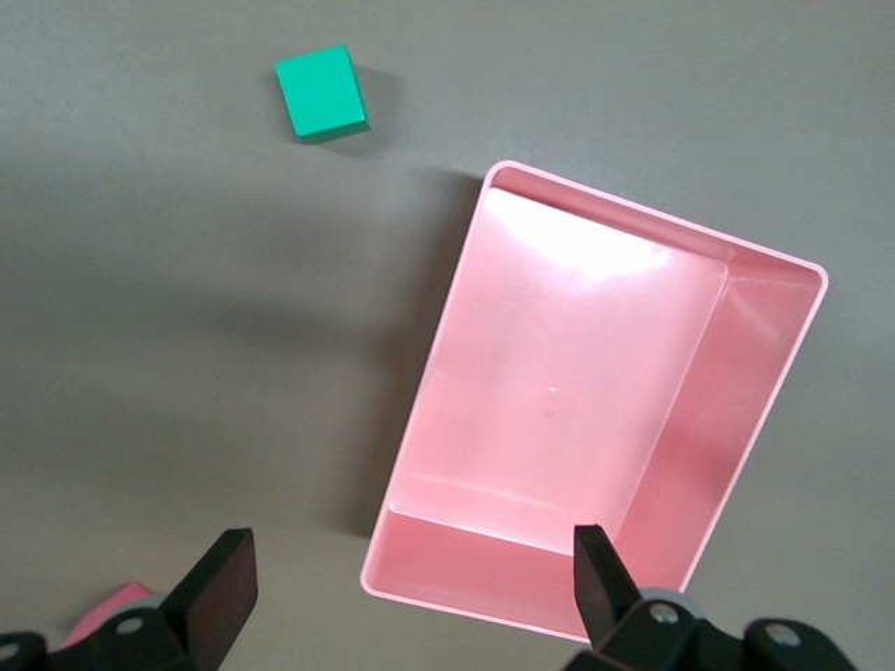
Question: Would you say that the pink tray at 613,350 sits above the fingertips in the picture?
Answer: Yes

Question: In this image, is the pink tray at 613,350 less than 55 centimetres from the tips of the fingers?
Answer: Yes

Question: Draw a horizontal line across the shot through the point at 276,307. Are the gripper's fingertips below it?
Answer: Yes

